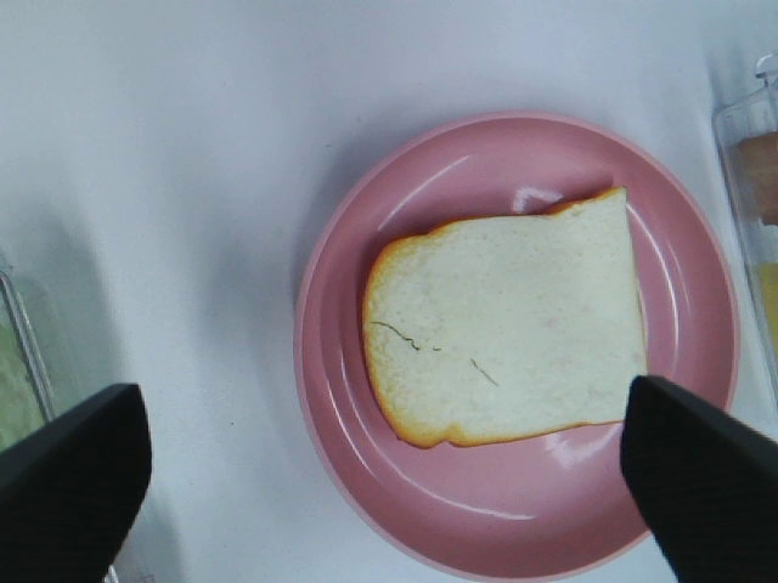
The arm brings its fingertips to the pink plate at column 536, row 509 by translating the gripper 7.4 cm to the right, 14.0 cm down and 12.7 cm forward.
